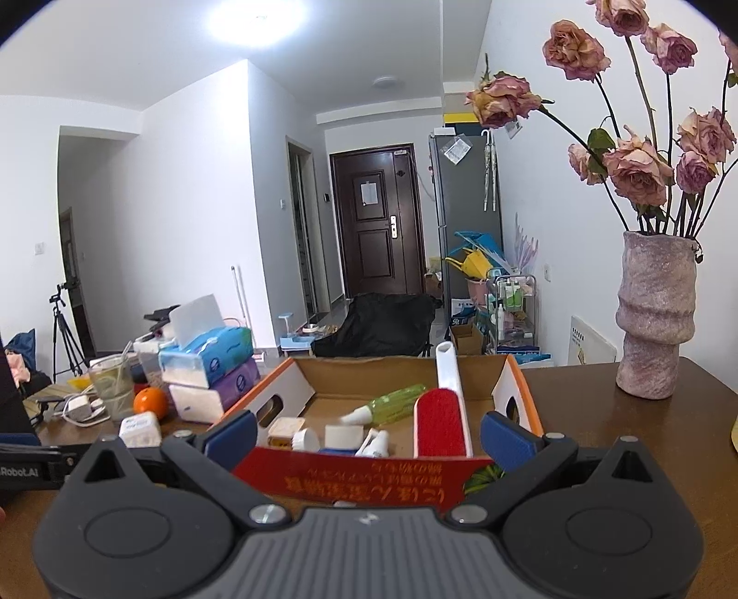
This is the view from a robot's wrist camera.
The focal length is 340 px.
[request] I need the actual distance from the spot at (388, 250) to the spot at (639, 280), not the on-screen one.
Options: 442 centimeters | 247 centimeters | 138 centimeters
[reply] 442 centimeters
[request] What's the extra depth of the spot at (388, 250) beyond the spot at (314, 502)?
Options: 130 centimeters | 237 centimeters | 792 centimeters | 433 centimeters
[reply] 433 centimeters
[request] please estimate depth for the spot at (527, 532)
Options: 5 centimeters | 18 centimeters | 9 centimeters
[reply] 5 centimeters
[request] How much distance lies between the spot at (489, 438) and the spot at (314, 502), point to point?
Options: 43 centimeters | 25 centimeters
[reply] 25 centimeters
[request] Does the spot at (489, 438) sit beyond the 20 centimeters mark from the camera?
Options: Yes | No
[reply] No
